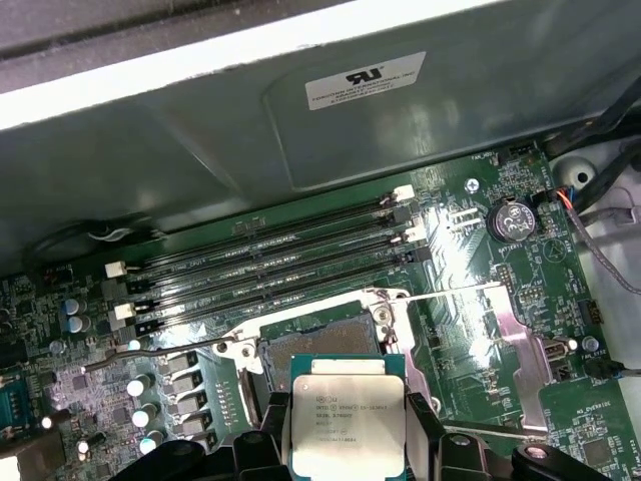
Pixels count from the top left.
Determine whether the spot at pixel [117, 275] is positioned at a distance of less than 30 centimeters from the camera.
yes
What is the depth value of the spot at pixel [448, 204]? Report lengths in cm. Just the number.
20.7
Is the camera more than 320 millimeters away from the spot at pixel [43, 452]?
no
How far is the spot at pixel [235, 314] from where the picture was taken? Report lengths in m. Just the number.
0.201
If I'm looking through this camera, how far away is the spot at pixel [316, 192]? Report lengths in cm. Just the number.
20.8
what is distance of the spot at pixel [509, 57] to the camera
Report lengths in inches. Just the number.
4.3
